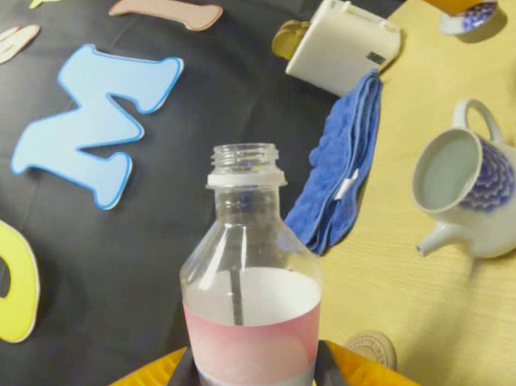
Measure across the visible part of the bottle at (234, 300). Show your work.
True size ≈ 5.2 cm
Edge pixels: (183, 307), (321, 290)
Size in pixels = √((321 − 183)² + (307 − 290)²) = 139 px
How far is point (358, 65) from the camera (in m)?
0.419
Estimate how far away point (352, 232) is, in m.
0.366
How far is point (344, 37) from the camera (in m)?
0.366
